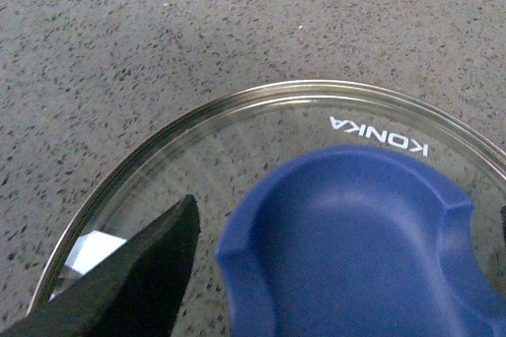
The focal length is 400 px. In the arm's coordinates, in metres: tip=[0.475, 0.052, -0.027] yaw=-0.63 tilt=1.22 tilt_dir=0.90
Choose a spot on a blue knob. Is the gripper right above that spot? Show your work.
Blue knob: at (361, 261)
Where the gripper would land: (345, 211)
Error right in the picture ≈ 0.001 m
Error up in the picture ≈ -0.018 m
Picture right, in the arm's axes = (cos(yaw), sin(yaw)) = (cos(-0.63), sin(-0.63)) = (0.808, -0.589)
Picture up, in the arm's axes = (-sin(yaw), cos(yaw)) = (0.589, 0.808)
Move = error right · picture right + error up · picture up = 0.001 · (0.808, -0.589) + (-0.018) · (0.589, 0.808) = (-0.010, -0.015) m
Goal = tip + move = (0.475, 0.052) + (-0.010, -0.015) = (0.465, 0.037) m
Distance to move = √((-0.010)² + (-0.015)²) = 0.018 m
Lined up (within 0.02 m)? 0.018 < 0.02, so yes
